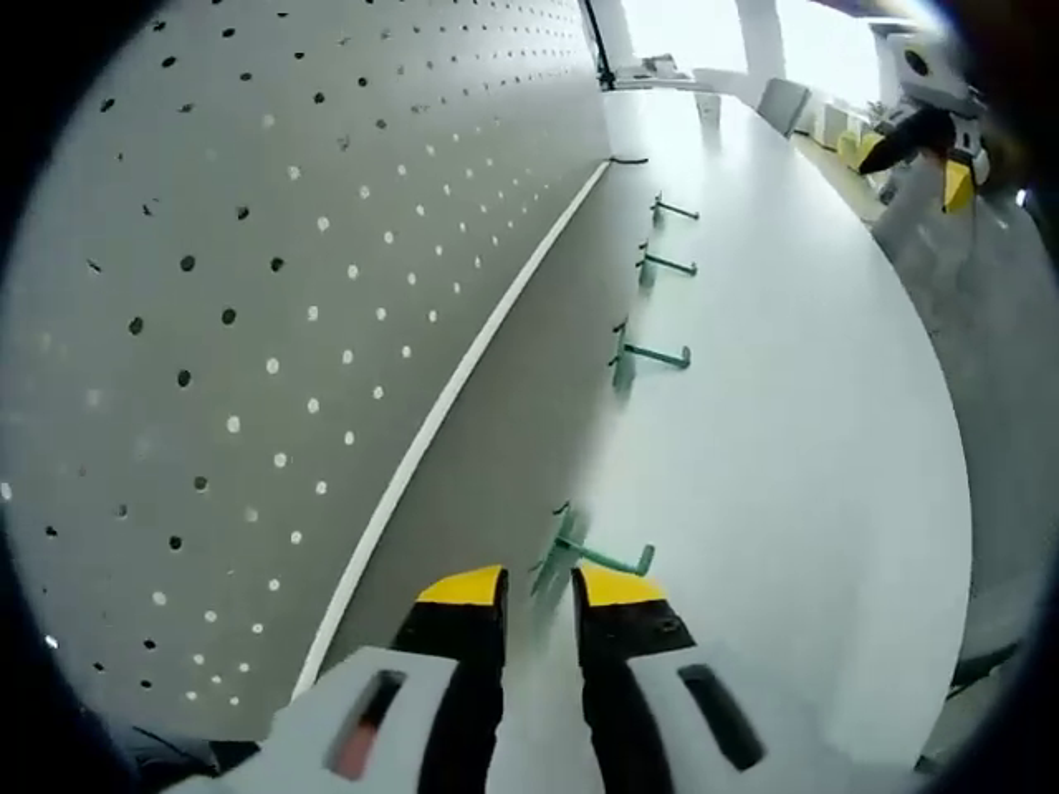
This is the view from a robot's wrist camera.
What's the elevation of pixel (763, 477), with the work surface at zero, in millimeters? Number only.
0
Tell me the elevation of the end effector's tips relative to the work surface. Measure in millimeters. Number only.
24
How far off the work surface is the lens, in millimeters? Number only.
150
